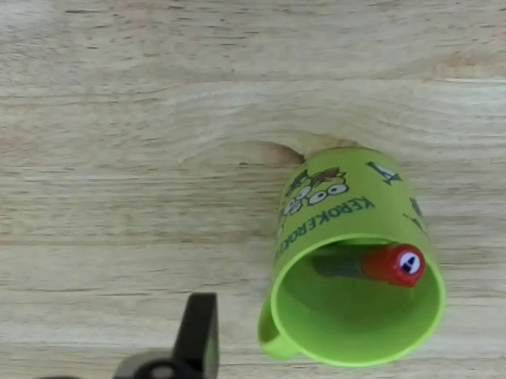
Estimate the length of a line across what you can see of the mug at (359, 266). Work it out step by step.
True size ≈ 12.2 cm
Edge pixels: (341, 365), (380, 154)
Size in the image = √((380 − 341)² + (365 − 154)²) = 215 px
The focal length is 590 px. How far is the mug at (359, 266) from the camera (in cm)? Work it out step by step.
Depth = focal length × true size / size in the image = 590 × 12.2 / 215 = 33.5 cm
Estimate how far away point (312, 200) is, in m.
0.31
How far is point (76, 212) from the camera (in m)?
0.39
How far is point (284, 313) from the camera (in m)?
0.31
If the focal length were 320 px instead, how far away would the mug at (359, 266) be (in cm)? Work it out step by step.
Depth = focal length × true size / size in the image = 320 × 12.2 / 215 = 18.2 cm
